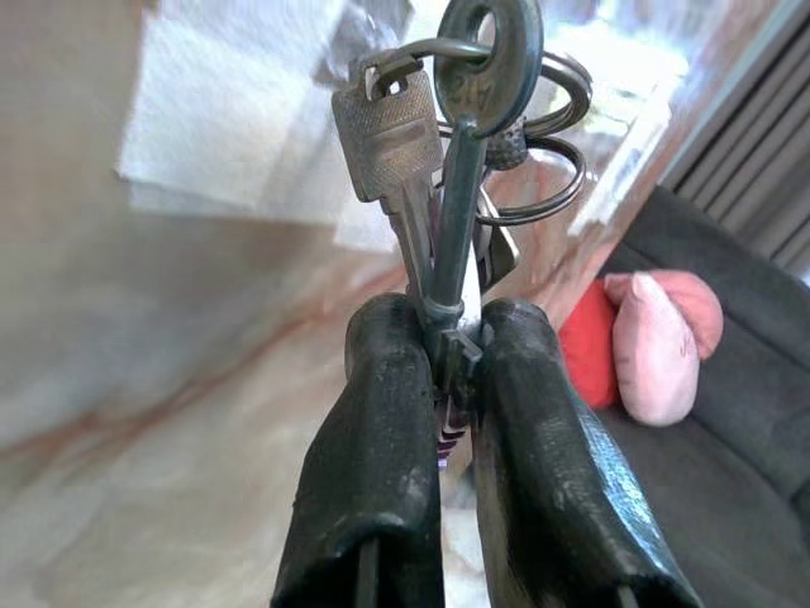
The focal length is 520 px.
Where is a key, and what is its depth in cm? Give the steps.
Position in the image: (389, 132)
Endpoints: (380, 91), (421, 296)
Size in pixels = √((421 - 380)² + (296 - 91)²) = 209 px
True size ≈ 3.5 cm
Depth = focal length × true size / size in pixels = 520 × 3.5 / 209 = 8.7 cm
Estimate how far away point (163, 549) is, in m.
0.175
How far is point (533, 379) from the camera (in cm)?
7.0
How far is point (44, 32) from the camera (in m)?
0.077
